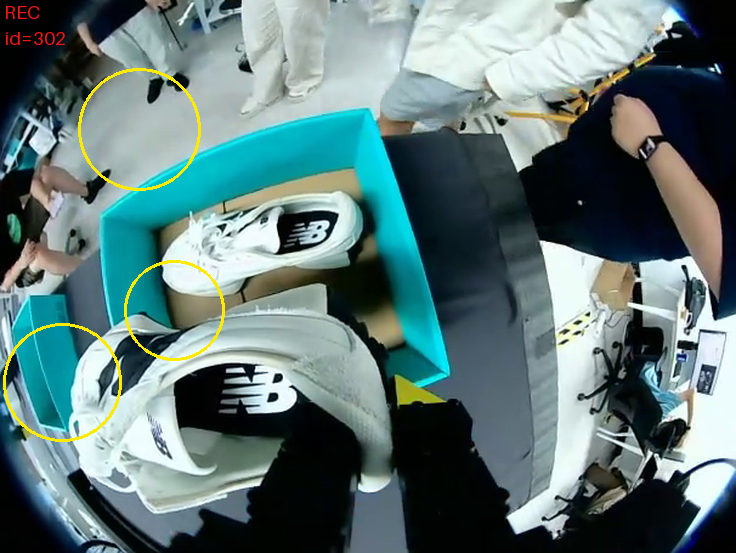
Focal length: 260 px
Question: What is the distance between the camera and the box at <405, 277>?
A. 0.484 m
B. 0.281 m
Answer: B

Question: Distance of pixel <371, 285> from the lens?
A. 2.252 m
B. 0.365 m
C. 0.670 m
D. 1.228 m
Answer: B

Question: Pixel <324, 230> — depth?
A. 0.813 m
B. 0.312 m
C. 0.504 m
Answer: B

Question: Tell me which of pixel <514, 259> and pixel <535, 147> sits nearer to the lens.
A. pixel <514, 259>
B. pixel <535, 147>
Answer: A

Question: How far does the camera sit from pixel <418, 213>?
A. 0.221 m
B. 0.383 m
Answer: B

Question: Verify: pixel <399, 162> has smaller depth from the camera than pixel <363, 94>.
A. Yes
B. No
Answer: A

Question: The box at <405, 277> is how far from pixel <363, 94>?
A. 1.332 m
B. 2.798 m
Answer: A

